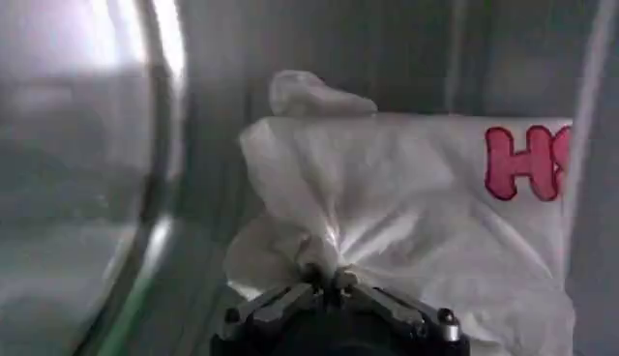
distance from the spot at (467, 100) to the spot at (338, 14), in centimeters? ~9.1 centimeters
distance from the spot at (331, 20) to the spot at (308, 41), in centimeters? ~1.7 centimeters
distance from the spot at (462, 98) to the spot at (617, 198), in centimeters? ~10.3 centimeters
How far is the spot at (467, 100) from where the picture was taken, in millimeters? ~190 millimeters
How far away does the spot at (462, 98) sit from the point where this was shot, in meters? ~0.190 meters
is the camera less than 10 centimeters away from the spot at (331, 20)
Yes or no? no
